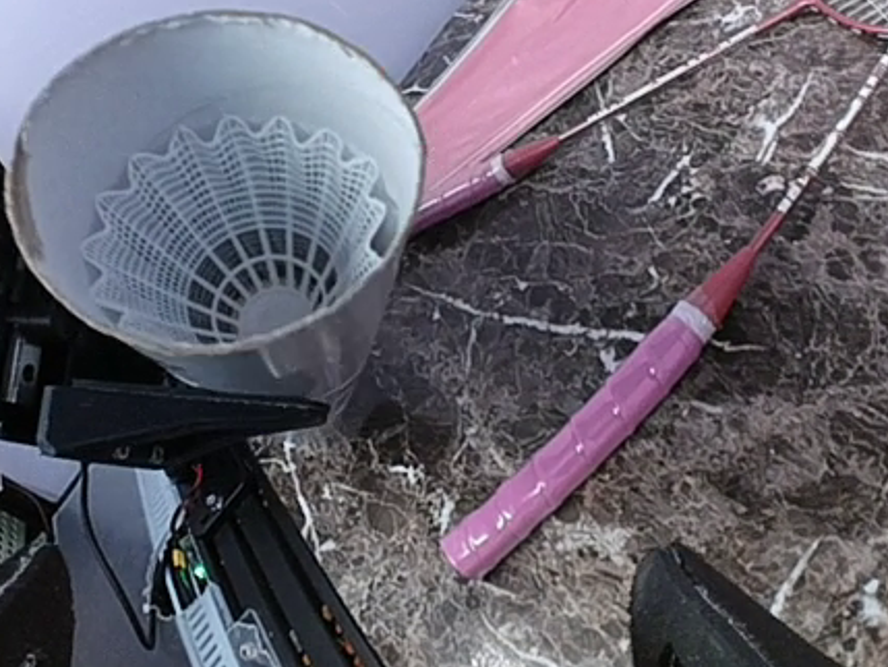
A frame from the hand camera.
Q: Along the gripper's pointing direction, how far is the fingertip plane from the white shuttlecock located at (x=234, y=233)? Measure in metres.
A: 0.090m
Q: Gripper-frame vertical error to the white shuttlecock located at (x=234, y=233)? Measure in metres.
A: Up by 0.014m
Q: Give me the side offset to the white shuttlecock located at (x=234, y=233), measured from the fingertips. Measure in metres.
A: Left by 0.028m
